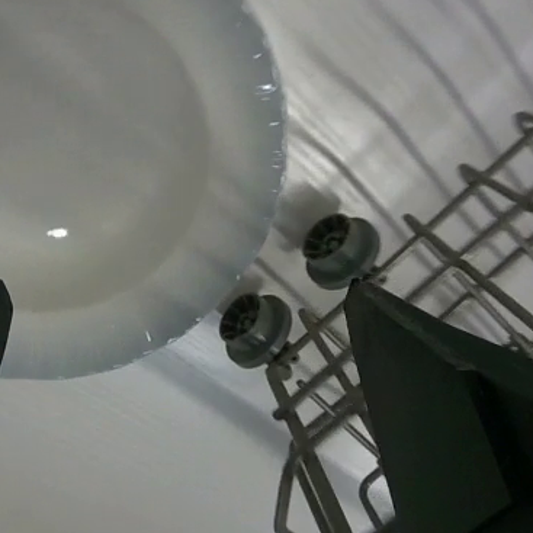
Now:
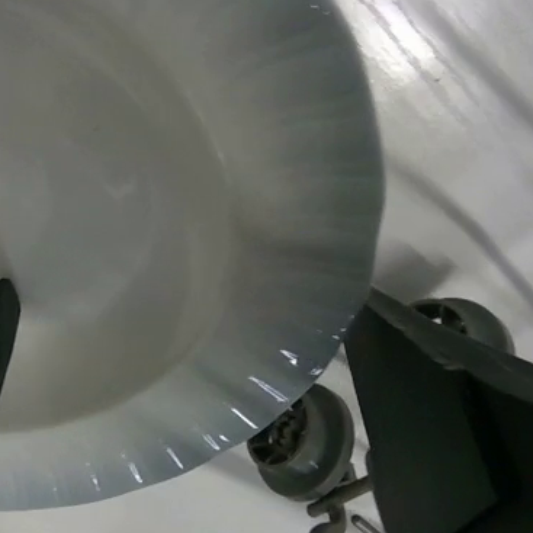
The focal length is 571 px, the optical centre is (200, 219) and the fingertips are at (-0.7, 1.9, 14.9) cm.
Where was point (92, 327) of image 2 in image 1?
[113, 240]
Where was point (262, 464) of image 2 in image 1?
[227, 341]
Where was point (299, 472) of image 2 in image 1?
[252, 344]
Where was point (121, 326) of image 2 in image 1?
[138, 233]
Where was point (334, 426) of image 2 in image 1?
[278, 310]
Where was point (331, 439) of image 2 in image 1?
[276, 319]
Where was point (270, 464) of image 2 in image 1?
[233, 338]
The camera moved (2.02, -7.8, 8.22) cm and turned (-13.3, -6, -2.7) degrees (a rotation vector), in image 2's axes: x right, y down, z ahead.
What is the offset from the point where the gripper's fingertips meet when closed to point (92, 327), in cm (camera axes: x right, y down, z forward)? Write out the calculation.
Same point in image 1: (113, 240)
Lens distortion: small
Corrected for the turn = (113, 240) rotated by (13.3, 6, 2.7) degrees = (175, 104)
Shift in y = 104 - 327 = -223 px
Pixels from centre = 104 - 219 = -115 px
Depth = (focal length * move down - pixels from centre * move ahead) / shift = (571 * (-7.8) - (-115) * 8.22) / (-223) = (-4453.8 - (-945.3)) / (-223) = -3508.5 / (-223) = 15.7 cm
Right of the camera = (x - centre x) * depth / focal length = (92 - 200) * 15.7 / 571 = -3.0 cm
Down from the camera = (y - centre y) * depth / focal length = (327 - 219) * 15.7 / 571 = 3.0 cm
From the fingertips = (right, down, depth) - fingertips = (-3.0, 3.0, 15.7) - (-0.7, 1.9, 14.9) = (-2.3, 1.1, 0.8) cm
Between the fingers? maybe
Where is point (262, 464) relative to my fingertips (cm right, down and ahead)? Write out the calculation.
Same point in image 1: (227, 341)
Lens distortion: small
Corrected for the turn = (227, 341) rotated by (13.3, 6, 2.7) degrees = (284, 210)
Shift in y = 210 - 464 = -254 px
Pixels from centre = 210 - 219 = -9 px
Depth = (focal length * move down - pixels from centre * move ahead) / shift = (571 * (-7.8) - (-9) * 8.22) / (-254) = (-4453.8 - (-73.98)) / (-254) = -4379.82 / (-254) = 17.2 cm
Right of the camera = (x - centre x) * depth / focal length = (262 - 200) * 17.2 / 571 = 1.9 cm
Down from the camera = (y - centre y) * depth / focal length = (464 - 219) * 17.2 / 571 = 7.4 cm
From the fingertips = (right, down, depth) - fingertips = (1.9, 7.4, 17.2) - (-0.7, 1.9, 14.9) = (2.6, 5.5, 2.3) cm
Between the fingers? no
